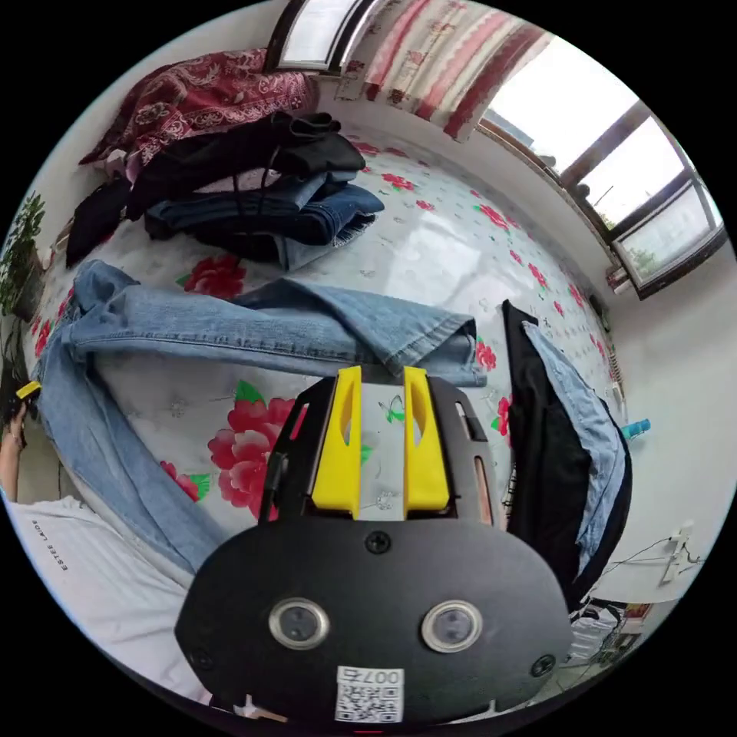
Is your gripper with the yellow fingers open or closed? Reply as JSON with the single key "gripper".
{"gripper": "open"}
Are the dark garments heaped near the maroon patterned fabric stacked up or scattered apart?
Stacked in a pile
How long would a straight line from the spot at (x=272, y=229) to the spot seen at (x=461, y=230) be? Answer in a sentence.
The spot at (x=272, y=229) and the spot seen at (x=461, y=230) are 0.603 m apart.
From the camera, how far is the spot at (x=213, y=503)? Answer in a sentence.
The spot at (x=213, y=503) lies at roughly 0.226 m from the camera.
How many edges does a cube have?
12 edges
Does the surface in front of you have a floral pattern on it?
Yes, it does.
